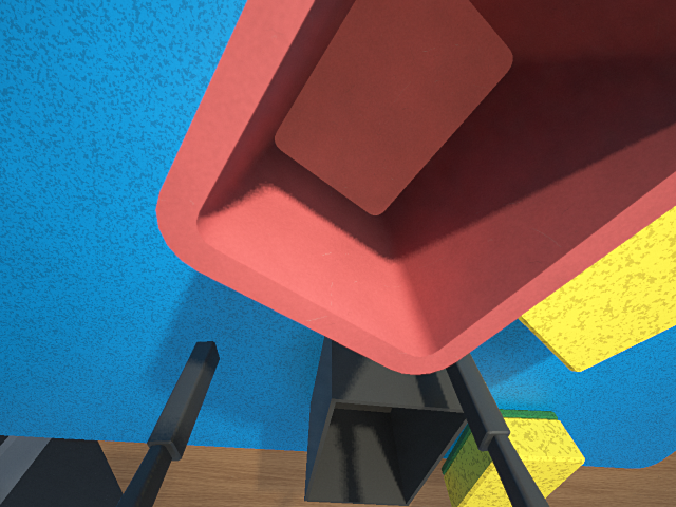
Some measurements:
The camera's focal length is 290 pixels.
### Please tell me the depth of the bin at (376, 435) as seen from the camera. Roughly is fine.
about 21 cm

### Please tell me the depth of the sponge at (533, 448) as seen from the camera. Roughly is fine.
about 20 cm

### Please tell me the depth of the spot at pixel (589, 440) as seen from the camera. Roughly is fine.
about 26 cm

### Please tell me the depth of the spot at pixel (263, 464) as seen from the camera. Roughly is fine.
about 27 cm

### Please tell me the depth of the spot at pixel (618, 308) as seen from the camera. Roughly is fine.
about 13 cm

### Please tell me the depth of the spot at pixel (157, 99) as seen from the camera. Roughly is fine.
about 11 cm

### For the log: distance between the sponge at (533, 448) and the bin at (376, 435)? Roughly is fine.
about 11 cm

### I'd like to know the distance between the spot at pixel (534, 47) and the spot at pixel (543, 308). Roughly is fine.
about 10 cm

